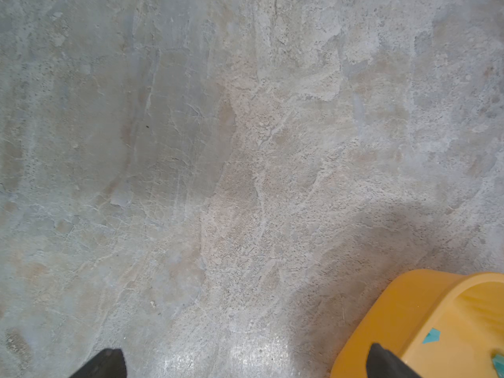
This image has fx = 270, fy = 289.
Q: How far must the fingertips go to be at the yellow storage box located at (485, 311), in mm?
A: 234 mm
